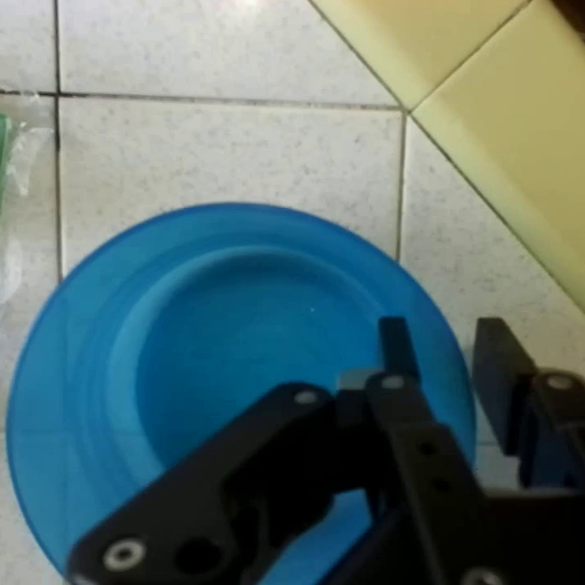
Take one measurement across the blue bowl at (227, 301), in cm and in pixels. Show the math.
Physical size: about 12.6 cm
Opposite edges: (6, 423), (434, 305)
Size in pixels = sqrt((434 - 6)^2 + (423 - 305)^2) = 444 px
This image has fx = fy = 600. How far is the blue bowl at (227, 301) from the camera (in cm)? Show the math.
Distance from the camera = focal length * physical size / size in pixels = 600 * 12.6 / 444 = 17.0 cm
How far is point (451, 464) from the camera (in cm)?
9.4
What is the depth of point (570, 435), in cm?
10.1
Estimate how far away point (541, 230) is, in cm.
19.3
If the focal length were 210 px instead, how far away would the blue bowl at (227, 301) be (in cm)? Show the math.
Distance from the camera = focal length * physical size / size in pixels = 210 * 12.6 / 444 = 6.0 cm
